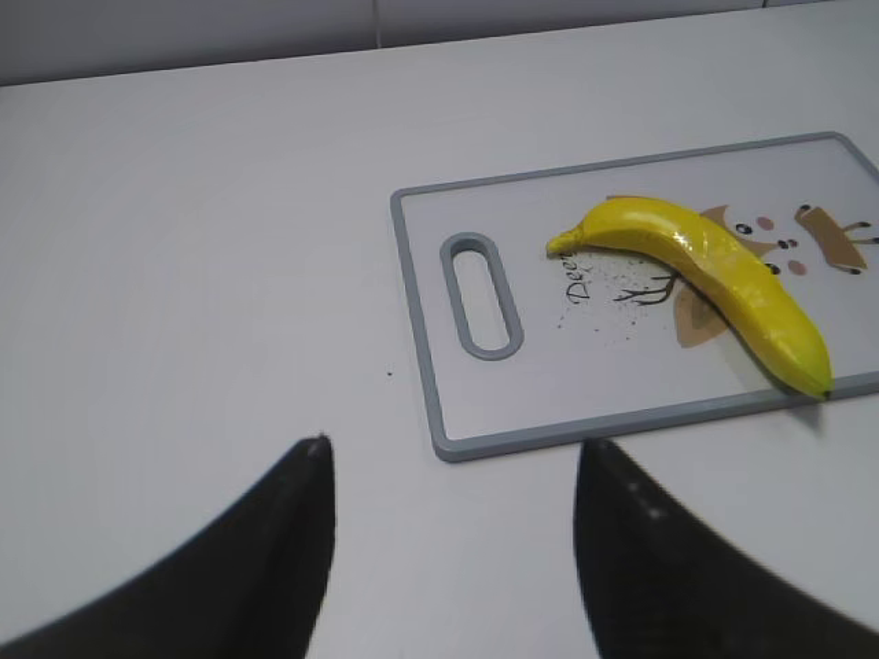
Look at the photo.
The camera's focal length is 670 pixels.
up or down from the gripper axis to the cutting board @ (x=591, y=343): down
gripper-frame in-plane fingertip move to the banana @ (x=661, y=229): 13.6 cm right; 3.2 cm down
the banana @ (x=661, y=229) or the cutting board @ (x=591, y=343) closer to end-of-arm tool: the cutting board
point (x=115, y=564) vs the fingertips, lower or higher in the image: lower
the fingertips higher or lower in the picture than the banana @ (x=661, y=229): lower
